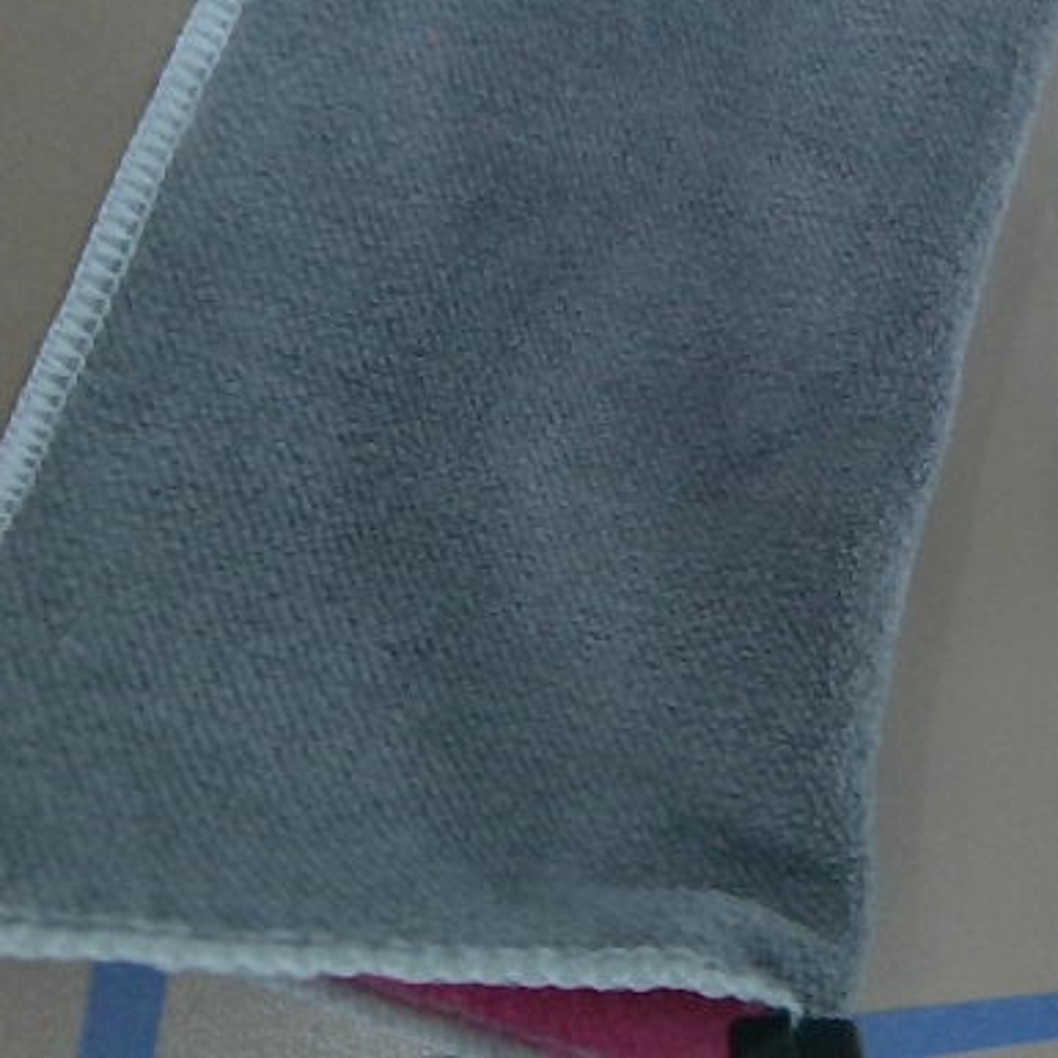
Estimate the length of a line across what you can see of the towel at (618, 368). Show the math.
Physical size ≈ 14.0 cm
Edges: (87, 249), (942, 442)
Apparent size = √((942 - 87)² + (442 - 249)²) = 877 px
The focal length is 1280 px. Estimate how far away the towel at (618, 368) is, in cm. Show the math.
Depth = focal length × physical size / apparent size = 1280 × 14.0 / 877 = 20.4 cm
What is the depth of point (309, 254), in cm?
18.2
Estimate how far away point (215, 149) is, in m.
0.178
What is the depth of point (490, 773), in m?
0.187
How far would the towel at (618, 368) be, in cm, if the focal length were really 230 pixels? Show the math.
Depth = focal length × physical size / apparent size = 230 × 14.0 / 877 = 3.7 cm
